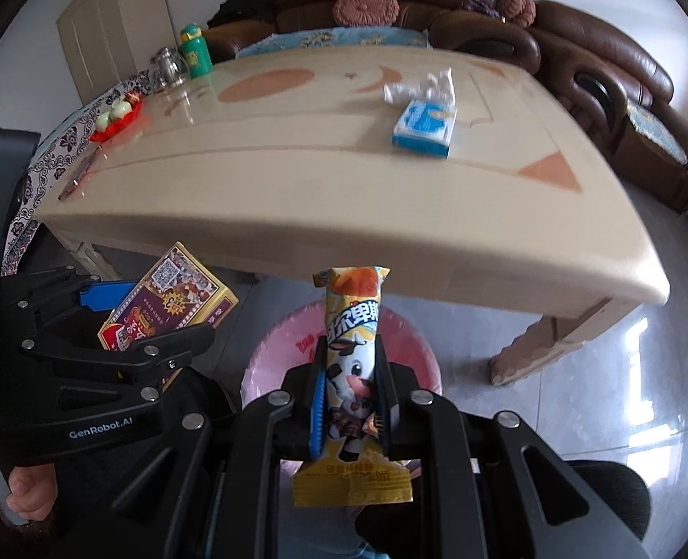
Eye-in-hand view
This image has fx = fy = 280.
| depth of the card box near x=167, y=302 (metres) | 0.144 |
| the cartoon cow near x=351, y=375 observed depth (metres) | 0.093 |
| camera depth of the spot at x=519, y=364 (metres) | 0.448 |
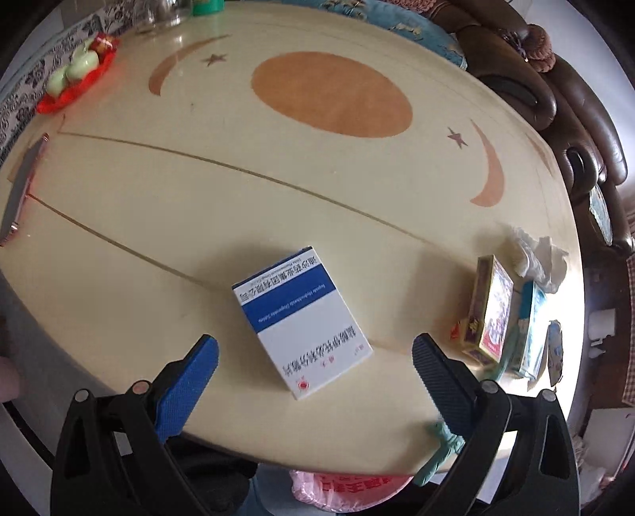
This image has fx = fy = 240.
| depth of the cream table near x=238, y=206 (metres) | 0.187 |
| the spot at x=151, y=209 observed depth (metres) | 0.172 |
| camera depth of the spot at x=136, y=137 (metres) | 0.184 |
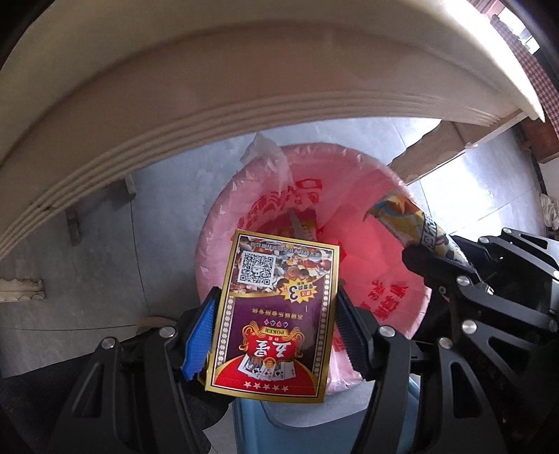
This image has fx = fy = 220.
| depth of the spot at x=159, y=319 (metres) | 0.403 |
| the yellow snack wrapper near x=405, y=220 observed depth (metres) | 0.114 |
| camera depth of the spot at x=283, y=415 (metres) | 0.416 |
